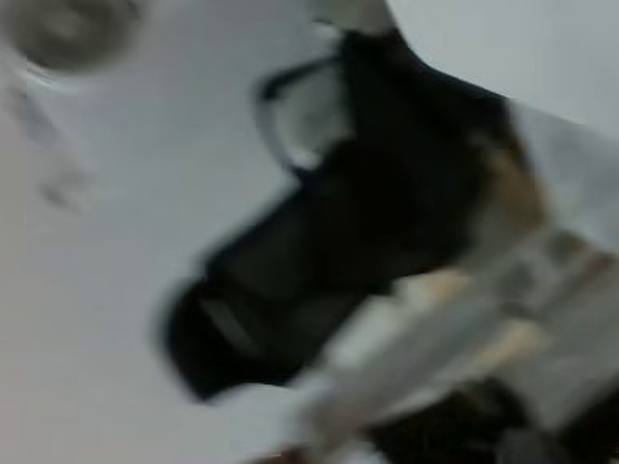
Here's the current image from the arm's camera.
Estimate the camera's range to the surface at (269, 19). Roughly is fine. 10 ft
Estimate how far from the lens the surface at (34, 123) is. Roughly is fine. 10 ft
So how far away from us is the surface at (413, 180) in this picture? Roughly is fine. 8 ft
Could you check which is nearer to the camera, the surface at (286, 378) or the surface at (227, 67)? the surface at (286, 378)
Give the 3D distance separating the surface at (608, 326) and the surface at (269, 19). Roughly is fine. 6 ft
